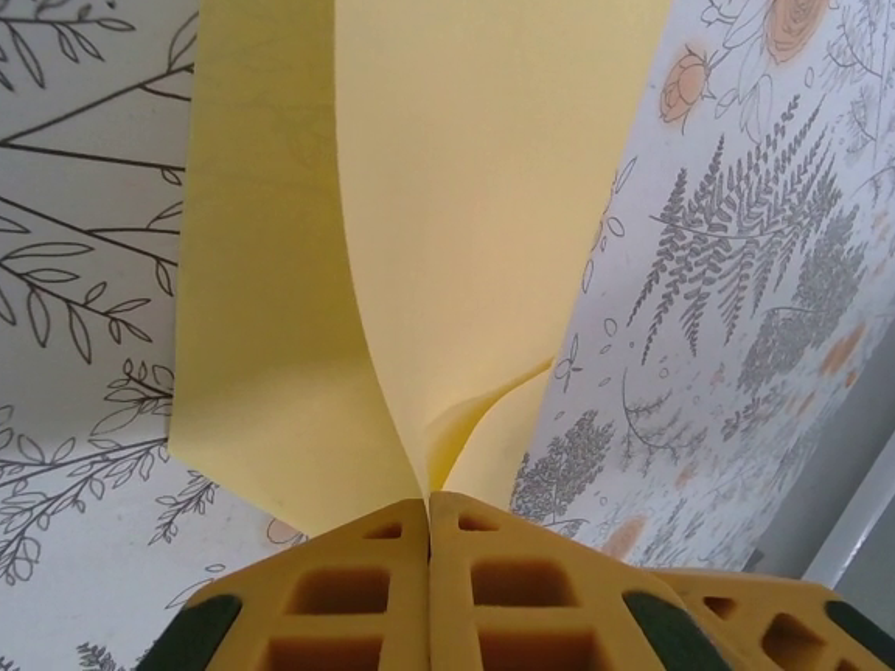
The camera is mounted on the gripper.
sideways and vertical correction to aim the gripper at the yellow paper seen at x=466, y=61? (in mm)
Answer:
Right: 6 mm, up: 64 mm.
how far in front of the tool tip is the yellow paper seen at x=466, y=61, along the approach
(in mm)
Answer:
~37 mm.
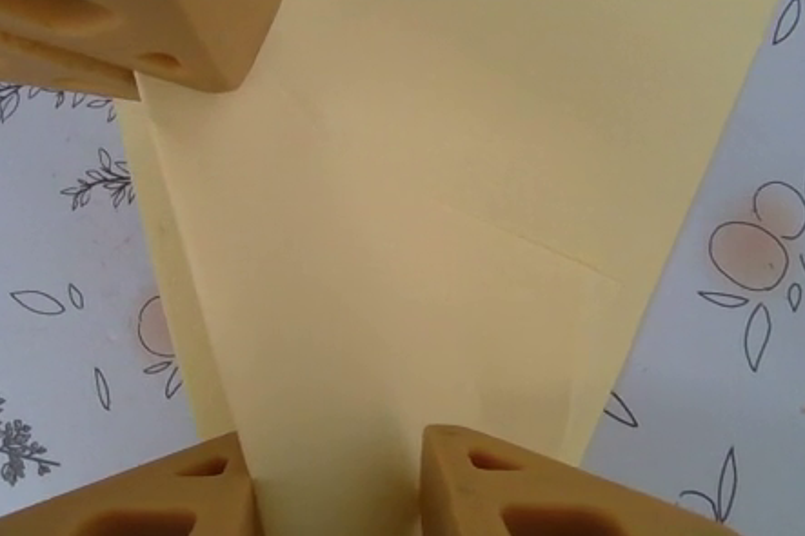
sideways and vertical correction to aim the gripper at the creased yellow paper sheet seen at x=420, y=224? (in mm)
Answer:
Right: 11 mm, up: 20 mm.
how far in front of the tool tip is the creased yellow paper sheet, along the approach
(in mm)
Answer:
~29 mm.
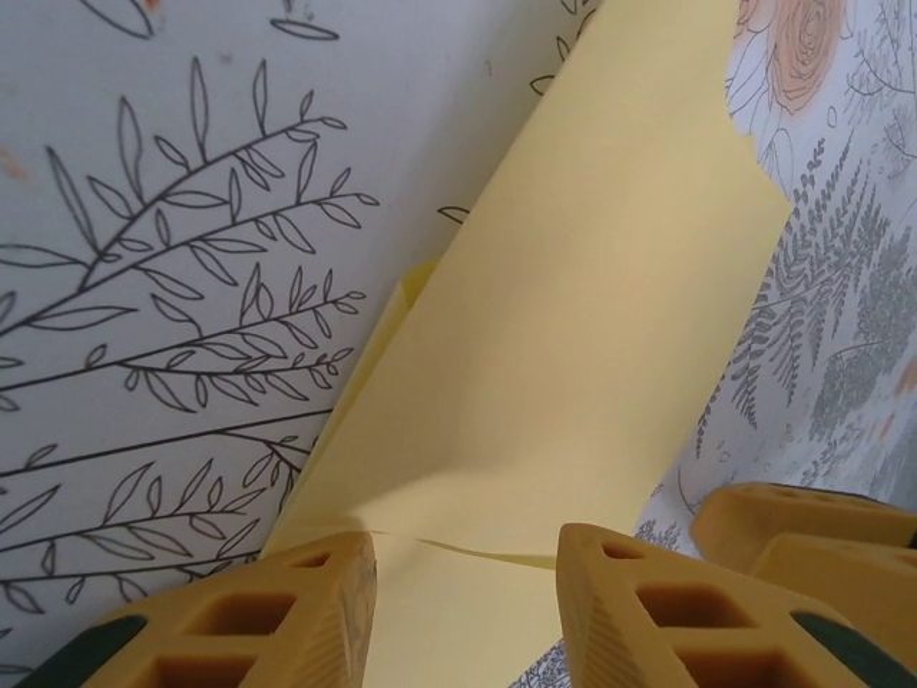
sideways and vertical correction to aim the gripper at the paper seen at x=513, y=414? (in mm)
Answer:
Right: 9 mm, up: 14 mm.
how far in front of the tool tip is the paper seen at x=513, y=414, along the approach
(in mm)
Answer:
~22 mm.
